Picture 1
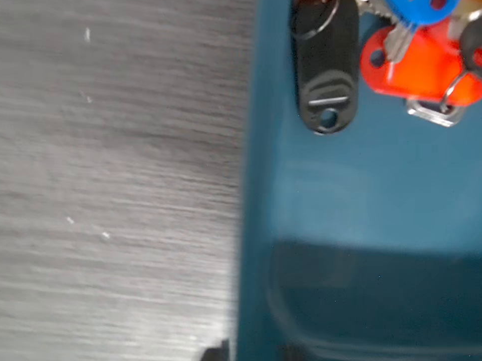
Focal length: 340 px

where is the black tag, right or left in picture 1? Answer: right
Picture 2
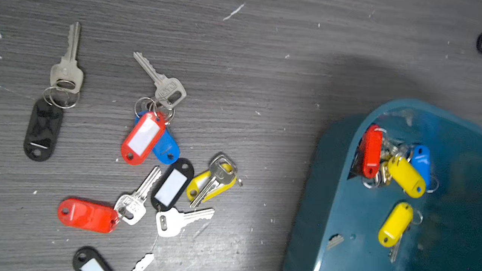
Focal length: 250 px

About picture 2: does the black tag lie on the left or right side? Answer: left
